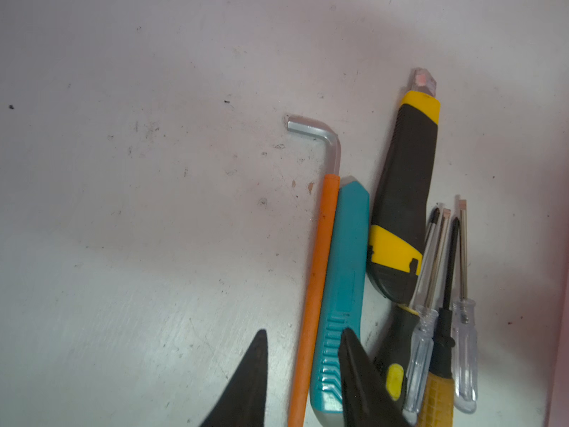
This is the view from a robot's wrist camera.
[request] So is pixel x=309, y=196 further from the camera than 10 cm, would you say?
A: Yes
B: No
[reply] A
[request] What's the range from the camera to the teal knife seen at x=348, y=240?
A: 8.3 cm
B: 16.3 cm
[reply] B
[request] Check whether the distance from the camera to the orange rod seen at x=314, y=259 exceeds 30 cm.
A: No
B: Yes
[reply] A
[request] the depth at pixel x=506, y=103?
A: 38.9 cm
B: 19.0 cm
C: 27.2 cm
D: 13.3 cm
[reply] B
[request] Need the closer of pixel x=114, y=345 and pixel x=568, y=32 to the camera.
A: pixel x=114, y=345
B: pixel x=568, y=32
[reply] A
